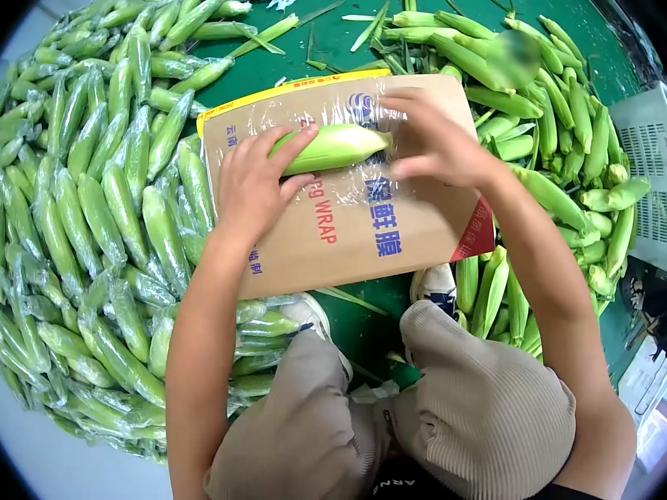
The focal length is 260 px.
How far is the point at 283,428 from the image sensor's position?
20.2 cm

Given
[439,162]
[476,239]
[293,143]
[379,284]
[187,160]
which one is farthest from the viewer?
[379,284]

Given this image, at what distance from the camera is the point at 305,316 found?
21.52 inches

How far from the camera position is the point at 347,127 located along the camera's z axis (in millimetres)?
295

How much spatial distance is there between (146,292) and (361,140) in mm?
453

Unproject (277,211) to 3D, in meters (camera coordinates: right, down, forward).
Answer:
(-0.069, -0.048, 0.308)

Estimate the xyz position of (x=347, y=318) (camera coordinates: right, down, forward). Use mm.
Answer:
(32, 164, 595)

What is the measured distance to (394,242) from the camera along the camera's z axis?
0.358m

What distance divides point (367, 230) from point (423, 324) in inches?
6.31

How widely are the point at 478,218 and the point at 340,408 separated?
34.0 cm

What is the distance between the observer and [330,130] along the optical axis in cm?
29.2

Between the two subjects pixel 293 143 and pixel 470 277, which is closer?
pixel 293 143

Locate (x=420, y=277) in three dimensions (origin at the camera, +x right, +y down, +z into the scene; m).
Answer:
(0.189, 0.059, 0.534)

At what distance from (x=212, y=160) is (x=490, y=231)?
17.57 inches

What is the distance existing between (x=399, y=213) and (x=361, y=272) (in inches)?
4.02

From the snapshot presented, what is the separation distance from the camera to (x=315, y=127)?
28.4 centimetres

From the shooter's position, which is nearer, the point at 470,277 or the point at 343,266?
the point at 343,266

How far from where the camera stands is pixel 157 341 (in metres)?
0.335

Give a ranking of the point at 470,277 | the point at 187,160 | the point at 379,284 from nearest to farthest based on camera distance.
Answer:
1. the point at 187,160
2. the point at 470,277
3. the point at 379,284

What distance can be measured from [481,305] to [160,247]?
0.656 metres

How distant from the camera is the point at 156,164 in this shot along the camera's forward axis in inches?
17.02

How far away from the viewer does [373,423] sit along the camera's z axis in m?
0.357
